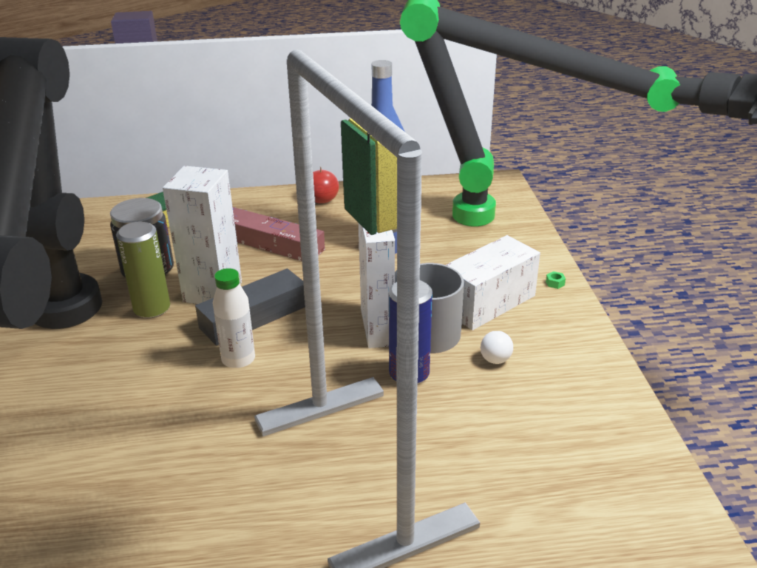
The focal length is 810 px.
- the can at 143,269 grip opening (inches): 2.0
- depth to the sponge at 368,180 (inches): 26.2
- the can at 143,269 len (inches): 5.5
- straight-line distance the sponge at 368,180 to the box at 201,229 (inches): 19.9
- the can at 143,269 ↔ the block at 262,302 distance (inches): 6.6
